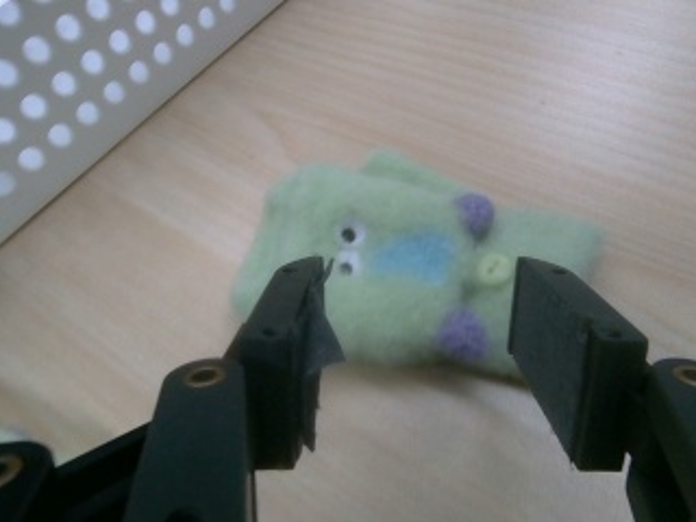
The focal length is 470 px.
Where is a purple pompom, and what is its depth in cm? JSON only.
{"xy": [477, 209], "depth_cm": 15.3}
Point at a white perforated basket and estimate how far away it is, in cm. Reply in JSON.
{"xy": [44, 75], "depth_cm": 18.2}
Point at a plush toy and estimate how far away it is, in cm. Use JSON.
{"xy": [423, 244], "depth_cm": 14.7}
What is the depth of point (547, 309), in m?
0.09
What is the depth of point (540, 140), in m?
0.19
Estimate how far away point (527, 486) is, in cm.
12.9
